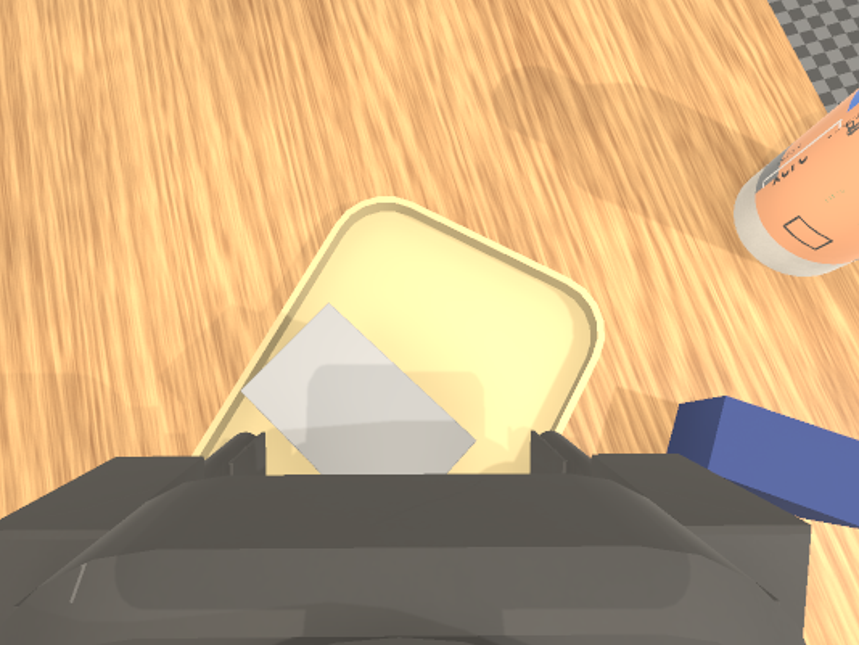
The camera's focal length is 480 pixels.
offset from gripper axis to the surface at <684, 20>	15 centimeters to the right, 19 centimeters up.
offset from gripper axis to the surface at <129, 396>	12 centimeters to the left, 1 centimeter up.
offset from gripper axis to the surface at <409, 37>	1 centimeter to the right, 19 centimeters up.
the surface at <129, 396> axial distance ahead of gripper	7 centimeters.
distance from fingertips to the block near <784, 460>	14 centimeters.
Wrist camera up/down from the gripper axis toward the block near <354, 406>	Up.
the block near <354, 406> distance from lens	16 centimeters.
